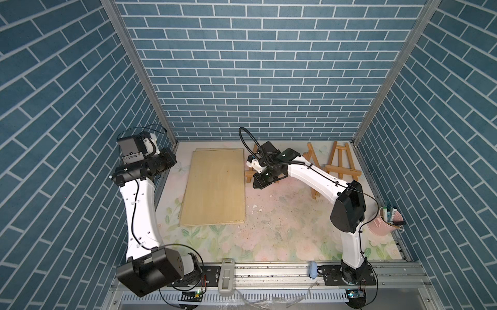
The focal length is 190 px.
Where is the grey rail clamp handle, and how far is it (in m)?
(227, 270), 0.739 m
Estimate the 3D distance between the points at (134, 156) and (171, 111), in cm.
66.0
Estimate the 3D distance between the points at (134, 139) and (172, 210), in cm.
51.4
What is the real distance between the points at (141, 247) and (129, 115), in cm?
66.7
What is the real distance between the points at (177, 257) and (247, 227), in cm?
45.8
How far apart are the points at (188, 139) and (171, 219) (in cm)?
55.5
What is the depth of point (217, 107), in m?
1.075
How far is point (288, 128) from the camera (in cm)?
119.8
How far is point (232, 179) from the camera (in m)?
1.027
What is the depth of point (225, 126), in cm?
118.0
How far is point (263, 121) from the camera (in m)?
1.154
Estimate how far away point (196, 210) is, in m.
0.910
